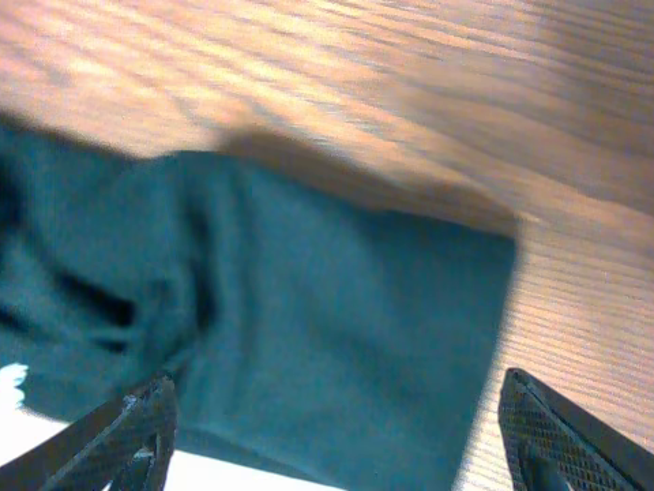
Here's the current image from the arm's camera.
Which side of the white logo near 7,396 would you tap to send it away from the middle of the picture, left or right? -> Right.
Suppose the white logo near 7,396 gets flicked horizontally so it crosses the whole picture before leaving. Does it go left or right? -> Right.
